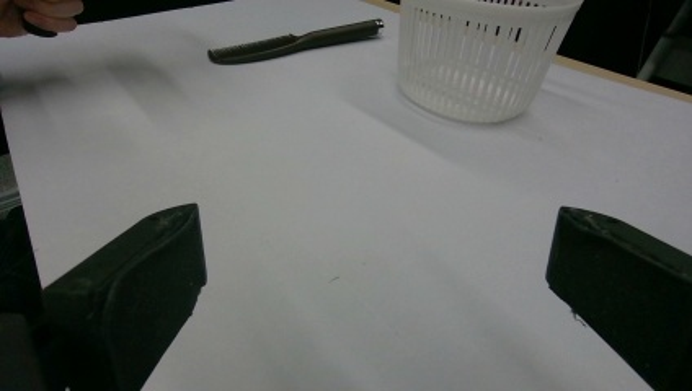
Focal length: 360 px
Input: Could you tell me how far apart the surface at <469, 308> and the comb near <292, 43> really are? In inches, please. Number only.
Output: 14.6
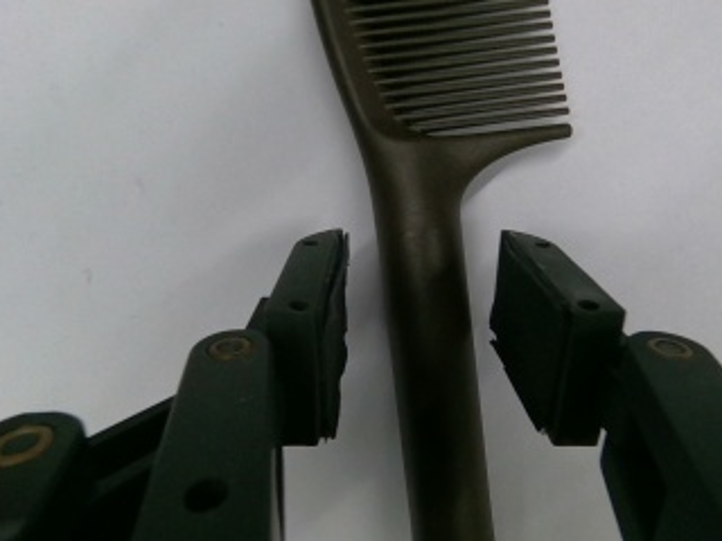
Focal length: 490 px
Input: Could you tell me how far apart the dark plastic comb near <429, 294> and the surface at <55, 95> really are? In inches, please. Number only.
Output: 4.1
